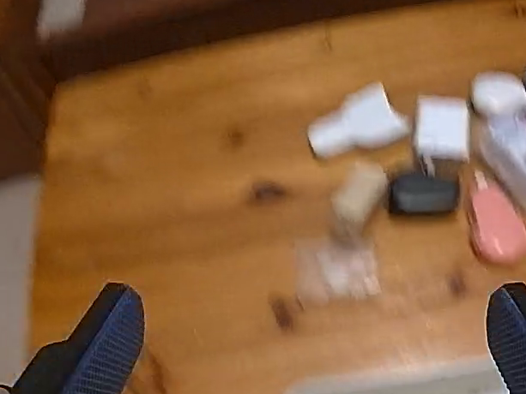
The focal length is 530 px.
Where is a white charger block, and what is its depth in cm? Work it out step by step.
Location: (444, 117)
Edge pixels: (415, 127), (468, 130)
Size in the image = √((468 - 415)² + (130 - 127)²) = 53 px
True size ≈ 4.6 cm
Distance from the camera = focal length · true size / size in the image = 530 · 4.6 / 53 = 46.0 cm
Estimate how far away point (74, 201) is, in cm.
46.8
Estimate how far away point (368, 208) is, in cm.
38.6
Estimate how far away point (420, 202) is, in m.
0.403
